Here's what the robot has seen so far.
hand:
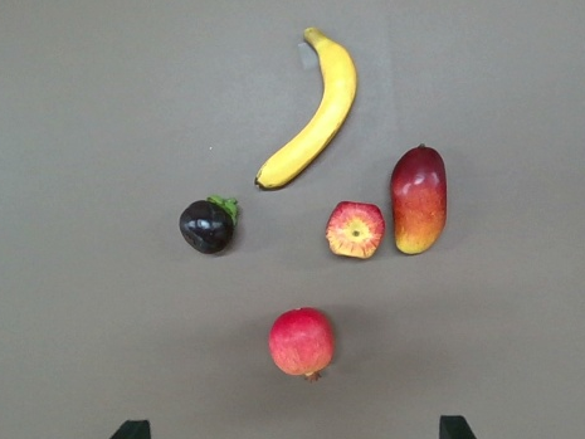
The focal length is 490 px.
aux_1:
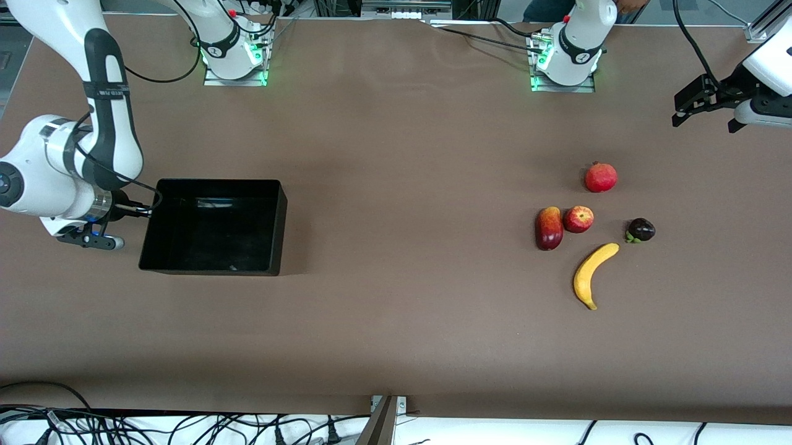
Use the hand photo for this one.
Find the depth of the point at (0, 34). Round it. 60 centimeters or so.
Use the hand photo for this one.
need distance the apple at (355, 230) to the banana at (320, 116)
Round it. Straight line: 14 centimeters.
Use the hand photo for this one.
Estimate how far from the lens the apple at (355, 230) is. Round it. I'd say 53 centimeters.
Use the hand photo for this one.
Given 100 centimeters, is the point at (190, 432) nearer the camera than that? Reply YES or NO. YES
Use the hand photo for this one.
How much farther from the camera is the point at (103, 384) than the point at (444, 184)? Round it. About 10 centimeters.
